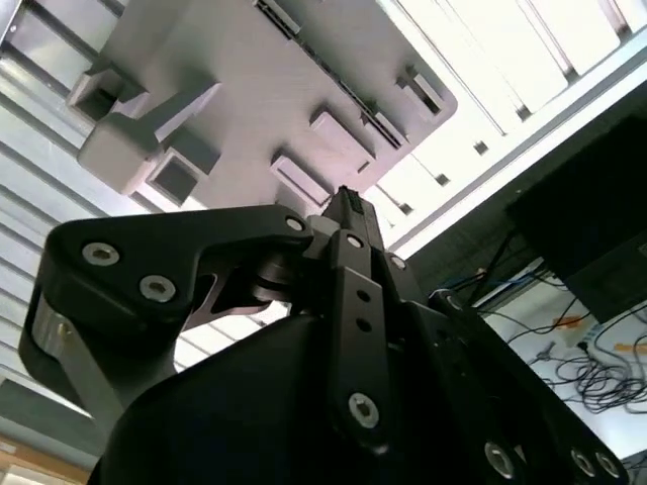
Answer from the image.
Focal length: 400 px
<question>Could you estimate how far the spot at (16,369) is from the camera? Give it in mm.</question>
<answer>It's 484 mm away.</answer>
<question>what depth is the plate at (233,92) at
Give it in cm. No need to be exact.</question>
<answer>The camera is 30 cm from the plate at (233,92).</answer>
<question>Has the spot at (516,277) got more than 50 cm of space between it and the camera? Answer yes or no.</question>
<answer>Yes.</answer>
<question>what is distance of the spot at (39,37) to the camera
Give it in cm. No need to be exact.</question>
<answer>Roughly 29 cm from the viewpoint.</answer>
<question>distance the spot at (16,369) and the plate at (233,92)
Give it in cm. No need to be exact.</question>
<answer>Looks like 45 cm.</answer>
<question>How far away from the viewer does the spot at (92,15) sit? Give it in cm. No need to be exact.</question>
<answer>Somewhere near 28 cm.</answer>
